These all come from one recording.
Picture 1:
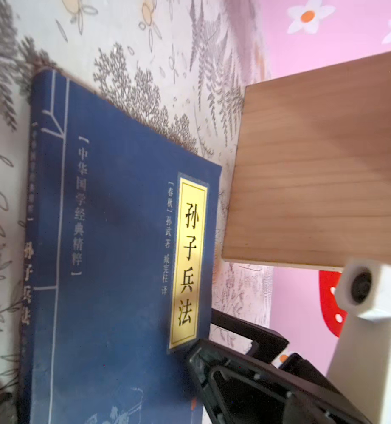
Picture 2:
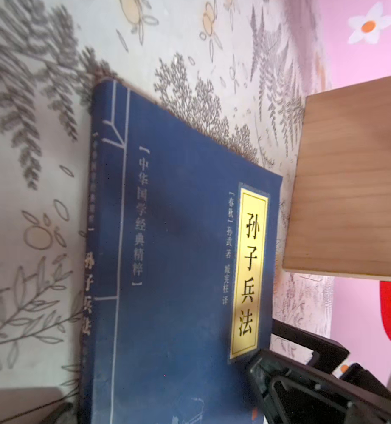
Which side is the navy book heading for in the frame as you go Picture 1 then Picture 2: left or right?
right
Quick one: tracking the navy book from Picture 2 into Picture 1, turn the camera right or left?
left
